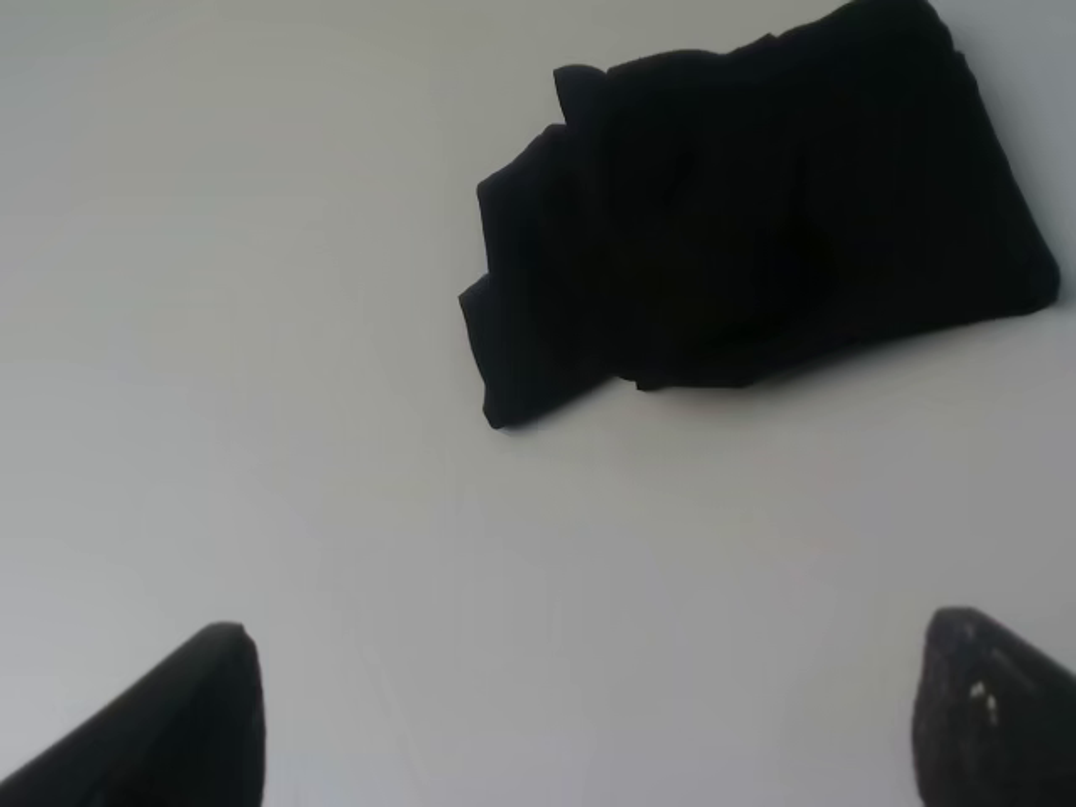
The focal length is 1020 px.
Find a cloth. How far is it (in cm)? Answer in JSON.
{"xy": [730, 219], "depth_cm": 42.8}
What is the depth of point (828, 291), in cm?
44.4
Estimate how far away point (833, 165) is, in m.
0.462
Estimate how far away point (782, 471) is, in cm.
44.1
